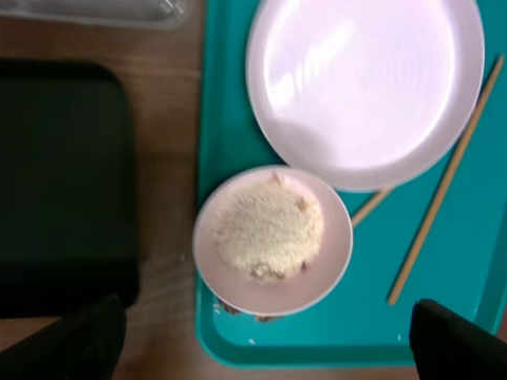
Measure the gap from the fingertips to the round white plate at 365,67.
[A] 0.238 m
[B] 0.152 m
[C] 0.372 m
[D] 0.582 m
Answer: [A]
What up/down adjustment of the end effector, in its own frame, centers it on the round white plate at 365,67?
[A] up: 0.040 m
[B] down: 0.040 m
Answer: [A]
